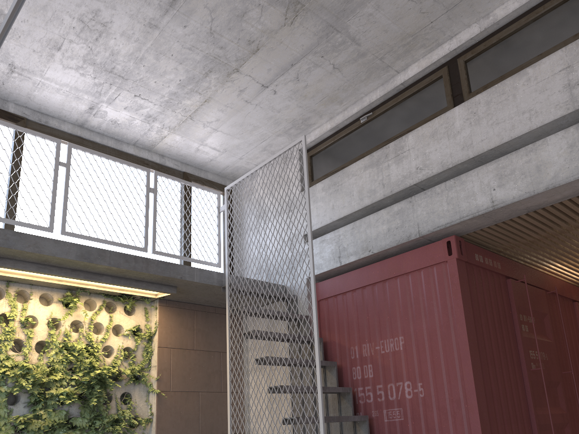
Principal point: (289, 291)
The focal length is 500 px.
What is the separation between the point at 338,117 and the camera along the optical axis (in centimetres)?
591

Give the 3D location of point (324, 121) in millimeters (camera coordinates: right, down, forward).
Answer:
(425, -2083, 6056)

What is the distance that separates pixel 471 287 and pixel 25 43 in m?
4.78

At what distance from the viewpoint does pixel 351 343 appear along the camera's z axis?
5.40 metres

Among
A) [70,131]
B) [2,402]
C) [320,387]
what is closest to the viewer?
[320,387]

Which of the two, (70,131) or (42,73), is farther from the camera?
(70,131)

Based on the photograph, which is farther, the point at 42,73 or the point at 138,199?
the point at 138,199

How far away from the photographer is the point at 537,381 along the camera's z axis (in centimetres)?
511

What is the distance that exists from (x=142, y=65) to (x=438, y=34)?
9.62 ft

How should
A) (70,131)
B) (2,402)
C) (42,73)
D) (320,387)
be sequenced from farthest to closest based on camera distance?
(70,131), (42,73), (2,402), (320,387)

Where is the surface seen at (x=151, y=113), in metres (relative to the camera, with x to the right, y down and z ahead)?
(-1.60, -2.07, 5.74)

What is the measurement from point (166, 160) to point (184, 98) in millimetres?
1280

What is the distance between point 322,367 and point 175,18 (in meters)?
3.71

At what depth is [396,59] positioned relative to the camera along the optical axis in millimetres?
5084

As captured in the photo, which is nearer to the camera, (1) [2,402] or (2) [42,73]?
(1) [2,402]

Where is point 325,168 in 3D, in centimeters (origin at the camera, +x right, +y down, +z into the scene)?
(45, -152, 611)

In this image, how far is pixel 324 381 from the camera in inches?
214

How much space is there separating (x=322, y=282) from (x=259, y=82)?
2.31 metres

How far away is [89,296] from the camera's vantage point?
5.51 meters

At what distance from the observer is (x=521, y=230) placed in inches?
191

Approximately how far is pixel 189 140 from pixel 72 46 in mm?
1825

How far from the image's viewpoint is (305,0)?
4.33 metres

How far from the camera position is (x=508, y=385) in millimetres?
4730
